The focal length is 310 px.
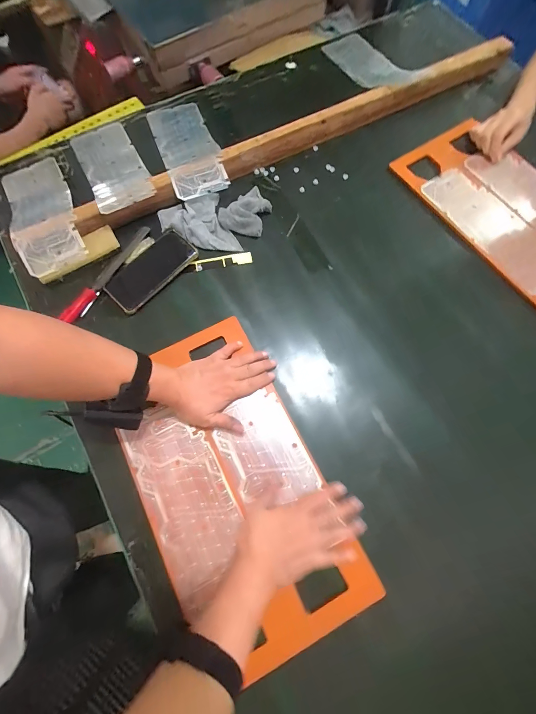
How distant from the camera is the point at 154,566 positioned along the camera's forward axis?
0.41 meters

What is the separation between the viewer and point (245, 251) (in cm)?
55.6

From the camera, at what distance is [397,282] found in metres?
0.52

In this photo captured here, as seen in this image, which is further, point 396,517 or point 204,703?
point 396,517

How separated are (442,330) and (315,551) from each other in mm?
399

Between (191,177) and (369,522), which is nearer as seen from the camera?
(369,522)

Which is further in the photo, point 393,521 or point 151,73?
point 151,73

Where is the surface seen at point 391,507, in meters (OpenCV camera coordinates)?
(0.203, 0.247, 0.505)

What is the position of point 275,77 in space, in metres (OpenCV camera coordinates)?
(0.017, -0.624, 0.687)

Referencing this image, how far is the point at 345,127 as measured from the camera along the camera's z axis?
625mm

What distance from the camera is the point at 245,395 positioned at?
468 mm

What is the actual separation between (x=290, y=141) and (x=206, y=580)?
2.478ft

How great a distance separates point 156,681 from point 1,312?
14.12 inches

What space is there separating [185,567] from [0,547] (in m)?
0.20

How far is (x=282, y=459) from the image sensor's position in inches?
17.53

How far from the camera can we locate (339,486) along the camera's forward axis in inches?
16.86

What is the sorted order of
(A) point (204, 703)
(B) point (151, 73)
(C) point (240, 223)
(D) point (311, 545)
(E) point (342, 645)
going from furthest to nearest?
(E) point (342, 645) > (B) point (151, 73) > (C) point (240, 223) > (D) point (311, 545) > (A) point (204, 703)

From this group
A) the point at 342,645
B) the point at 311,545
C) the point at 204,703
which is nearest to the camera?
the point at 204,703

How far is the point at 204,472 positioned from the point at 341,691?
878 mm

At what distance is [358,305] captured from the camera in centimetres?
53.1

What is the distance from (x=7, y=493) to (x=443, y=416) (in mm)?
664

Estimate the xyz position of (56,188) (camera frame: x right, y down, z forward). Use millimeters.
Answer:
(-407, -324, 592)

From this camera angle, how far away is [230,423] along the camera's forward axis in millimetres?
441
